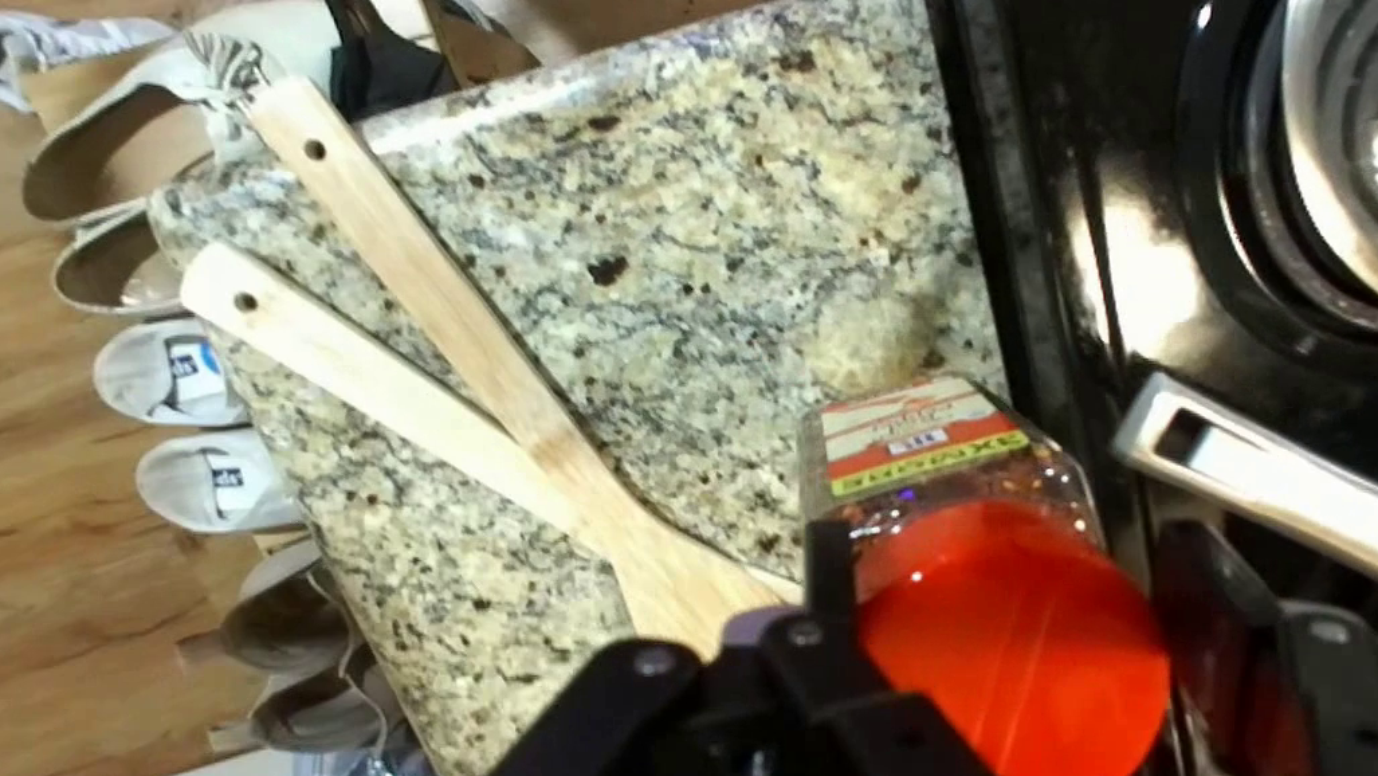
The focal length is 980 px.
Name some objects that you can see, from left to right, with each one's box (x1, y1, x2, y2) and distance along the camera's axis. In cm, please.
- white shoe: [23, 0, 341, 226]; 64.4 cm
- white shoe: [52, 207, 185, 318]; 66.1 cm
- white shoe: [93, 318, 248, 428]; 70.6 cm
- white shoe: [136, 428, 302, 533]; 73.6 cm
- brown shoe: [178, 541, 353, 681]; 71.3 cm
- wooden spatula: [181, 243, 798, 650]; 33.1 cm
- brown shoe: [247, 635, 404, 753]; 75.7 cm
- wooden spatula: [250, 82, 781, 654]; 38.8 cm

